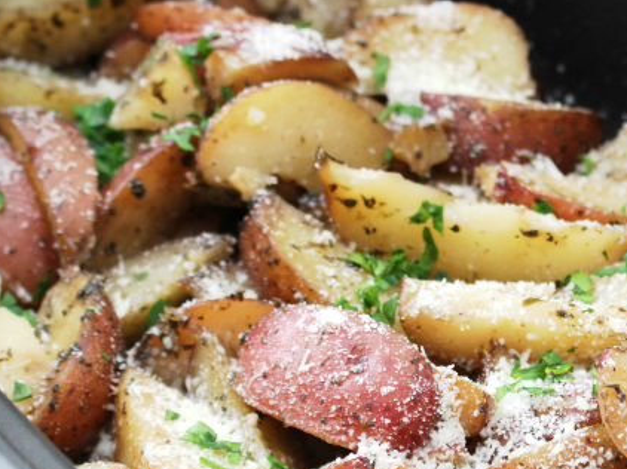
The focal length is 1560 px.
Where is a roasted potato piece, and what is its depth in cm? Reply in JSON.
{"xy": [470, 230], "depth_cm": 32.4}
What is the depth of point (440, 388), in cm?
29.7
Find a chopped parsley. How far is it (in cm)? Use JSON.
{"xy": [101, 137], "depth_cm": 36.1}
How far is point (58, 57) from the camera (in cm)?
38.7
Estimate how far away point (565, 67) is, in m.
0.409
